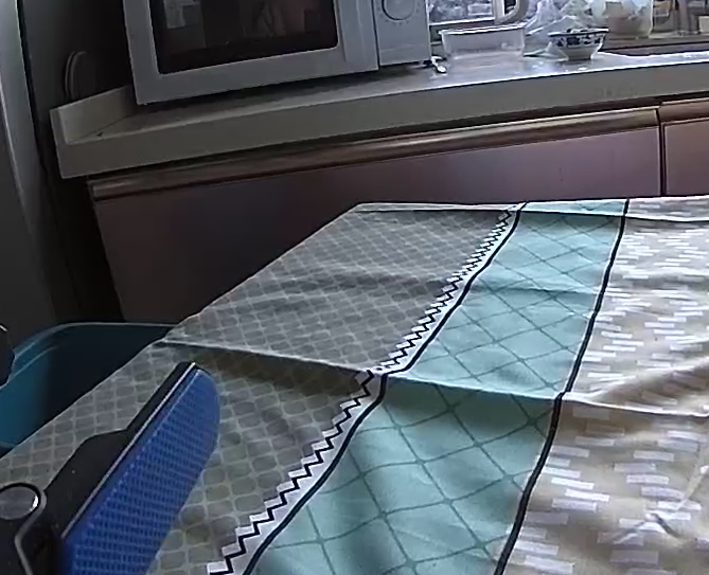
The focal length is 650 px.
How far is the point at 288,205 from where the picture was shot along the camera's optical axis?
0.768 m

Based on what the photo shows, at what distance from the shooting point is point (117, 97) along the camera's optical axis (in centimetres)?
91.3

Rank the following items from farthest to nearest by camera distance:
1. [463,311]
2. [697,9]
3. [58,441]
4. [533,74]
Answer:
1. [697,9]
2. [533,74]
3. [463,311]
4. [58,441]

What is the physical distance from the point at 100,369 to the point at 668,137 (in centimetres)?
70.7

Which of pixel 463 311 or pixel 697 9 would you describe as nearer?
pixel 463 311

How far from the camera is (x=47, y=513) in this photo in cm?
7.6

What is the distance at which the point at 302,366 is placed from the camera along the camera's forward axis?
0.338m

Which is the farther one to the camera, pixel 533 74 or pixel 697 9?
pixel 697 9

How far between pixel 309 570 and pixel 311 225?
0.590 metres

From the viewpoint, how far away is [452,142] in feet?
2.427

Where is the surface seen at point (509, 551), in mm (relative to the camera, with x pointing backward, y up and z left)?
(-208, -93, -49)

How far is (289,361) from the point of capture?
343 millimetres

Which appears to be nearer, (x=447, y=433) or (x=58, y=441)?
(x=447, y=433)

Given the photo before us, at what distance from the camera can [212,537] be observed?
0.785ft

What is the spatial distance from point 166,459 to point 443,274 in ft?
1.117

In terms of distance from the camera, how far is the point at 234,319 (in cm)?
41.6

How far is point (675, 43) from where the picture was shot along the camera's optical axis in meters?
1.105

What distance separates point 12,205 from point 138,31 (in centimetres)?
35.9

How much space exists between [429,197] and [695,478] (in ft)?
1.909

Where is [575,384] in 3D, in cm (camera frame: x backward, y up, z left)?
(-29.0, -4.8, -10.1)

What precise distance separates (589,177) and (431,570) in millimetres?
655

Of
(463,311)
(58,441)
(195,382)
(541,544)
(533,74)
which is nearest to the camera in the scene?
(195,382)

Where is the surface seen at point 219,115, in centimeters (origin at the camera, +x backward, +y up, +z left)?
(-75.6, 20.0, 16.7)
